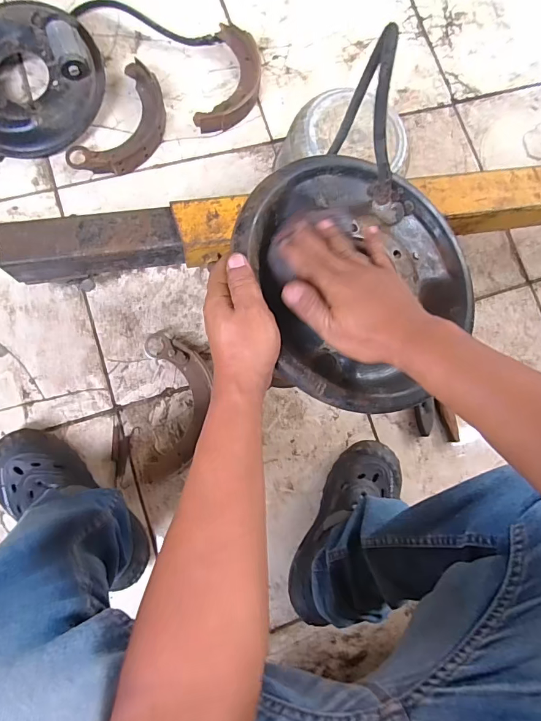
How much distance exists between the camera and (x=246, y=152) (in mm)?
754

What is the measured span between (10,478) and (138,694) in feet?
1.50

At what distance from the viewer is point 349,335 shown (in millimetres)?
346

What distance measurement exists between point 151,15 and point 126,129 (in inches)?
9.53

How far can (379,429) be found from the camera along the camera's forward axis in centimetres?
71.0

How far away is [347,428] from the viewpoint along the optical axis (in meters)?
0.70

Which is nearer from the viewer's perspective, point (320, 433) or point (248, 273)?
point (248, 273)

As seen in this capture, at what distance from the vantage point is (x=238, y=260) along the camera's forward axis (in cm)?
35.4

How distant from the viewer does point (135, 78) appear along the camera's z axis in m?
0.73

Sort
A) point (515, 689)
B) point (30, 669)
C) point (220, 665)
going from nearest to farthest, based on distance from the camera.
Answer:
point (30, 669)
point (220, 665)
point (515, 689)

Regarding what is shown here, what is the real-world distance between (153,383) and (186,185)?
1.188 ft

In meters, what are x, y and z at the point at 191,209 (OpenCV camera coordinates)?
(-0.108, -0.205, 0.549)

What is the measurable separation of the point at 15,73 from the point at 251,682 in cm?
94.8

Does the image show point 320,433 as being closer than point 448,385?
No

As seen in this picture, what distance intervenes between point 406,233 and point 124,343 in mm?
466

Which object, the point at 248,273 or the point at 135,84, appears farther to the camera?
the point at 135,84

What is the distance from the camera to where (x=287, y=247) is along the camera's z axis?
38.9 cm

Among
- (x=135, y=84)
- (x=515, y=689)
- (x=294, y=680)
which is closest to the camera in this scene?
(x=515, y=689)

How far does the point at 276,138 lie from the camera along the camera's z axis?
0.77 metres

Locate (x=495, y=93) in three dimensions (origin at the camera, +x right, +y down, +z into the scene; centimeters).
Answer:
(46.7, -55.5, 85.0)

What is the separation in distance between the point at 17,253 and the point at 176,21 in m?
0.59

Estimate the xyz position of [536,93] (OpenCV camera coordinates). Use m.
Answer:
(0.556, -0.559, 0.857)

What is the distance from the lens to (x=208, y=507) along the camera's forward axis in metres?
0.27
